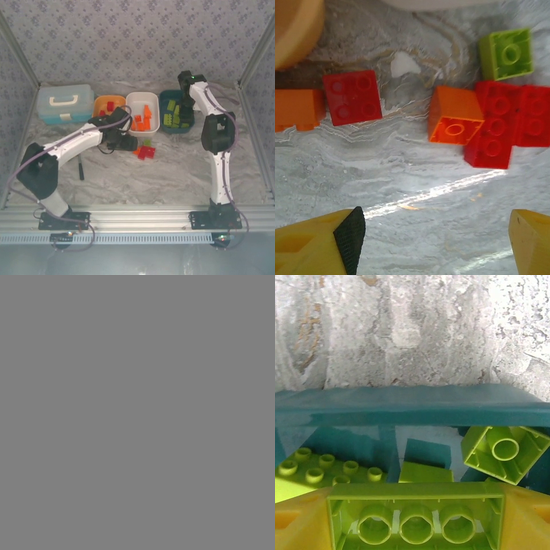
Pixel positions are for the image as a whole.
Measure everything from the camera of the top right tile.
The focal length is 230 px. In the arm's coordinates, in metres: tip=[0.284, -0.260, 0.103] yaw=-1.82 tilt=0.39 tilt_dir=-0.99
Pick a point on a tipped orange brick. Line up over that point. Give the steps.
Tipped orange brick: at (454, 114)
Going straight down, the gripper lands at: (405, 165)
Offset right in the picture ≈ 0.030 m
Offset up in the picture ≈ 0.041 m
Picture right, in the arm's axes = (cos(yaw), sin(yaw)) = (cos(-1.82), sin(-1.82)) = (-0.247, -0.969)
Picture up, in the arm's axes = (-sin(yaw), cos(yaw)) = (0.969, -0.247)
Move = offset right * picture right + offset up * picture up = 0.030 * (-0.247, -0.969) + 0.041 * (0.969, -0.247) = (0.032, -0.039) m
Target = tip + move = (0.284, -0.260) + (0.032, -0.039) = (0.316, -0.299) m
Distance to move = sqrt(0.032^2 + (-0.039)^2) = 0.050 m
Already lined up (within 0.02 m)? 0.050 >= 0.02, so no
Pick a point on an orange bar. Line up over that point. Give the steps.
Orange bar: at (283, 109)
Going straight down, the gripper lands at: (405, 165)
Offset right in the picture ≈ -0.070 m
Offset up in the picture ≈ 0.047 m
Picture right, in the arm's axes = (cos(yaw), sin(yaw)) = (cos(-1.82), sin(-1.82)) = (-0.247, -0.969)
Picture up, in the arm's axes = (-sin(yaw), cos(yaw)) = (0.969, -0.247)
Move = offset right * picture right + offset up * picture up = -0.070 * (-0.247, -0.969) + 0.047 * (0.969, -0.247) = (0.063, 0.056) m
Target = tip + move = (0.284, -0.260) + (0.063, 0.056) = (0.347, -0.204) m
Distance to move = sqrt(0.063^2 + 0.056^2) = 0.084 m
Already lined up (within 0.02 m)? 0.084 >= 0.02, so no
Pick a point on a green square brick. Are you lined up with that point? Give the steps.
Green square brick: at (507, 53)
Going straight down, the gripper lands at: (405, 165)
Offset right in the picture ≈ 0.075 m
Offset up in the picture ≈ 0.084 m
Picture right, in the arm's axes = (cos(yaw), sin(yaw)) = (cos(-1.82), sin(-1.82)) = (-0.247, -0.969)
Picture up, in the arm's axes = (-sin(yaw), cos(yaw)) = (0.969, -0.247)
Move = offset right * picture right + offset up * picture up = 0.075 * (-0.247, -0.969) + 0.084 * (0.969, -0.247) = (0.063, -0.093) m
Target = tip + move = (0.284, -0.260) + (0.063, -0.093) = (0.347, -0.353) m
Distance to move = sqrt(0.063^2 + (-0.093)^2) = 0.112 m
Lined up (within 0.02 m)? 0.112 >= 0.02, so no
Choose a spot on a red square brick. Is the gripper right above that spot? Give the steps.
Red square brick: at (352, 97)
Going straight down, the gripper lands at: (405, 165)
Offset right in the picture ≈ -0.034 m
Offset up in the picture ≈ 0.053 m
Picture right, in the arm's axes = (cos(yaw), sin(yaw)) = (cos(-1.82), sin(-1.82)) = (-0.247, -0.969)
Picture up, in the arm's axes = (-sin(yaw), cos(yaw)) = (0.969, -0.247)
Move = offset right * picture right + offset up * picture up = -0.034 * (-0.247, -0.969) + 0.053 * (0.969, -0.247) = (0.060, 0.020) m
Target = tip + move = (0.284, -0.260) + (0.060, 0.020) = (0.344, -0.240) m
Distance to move = sqrt(0.060^2 + 0.020^2) = 0.063 m
Lined up (within 0.02 m)? 0.063 >= 0.02, so no
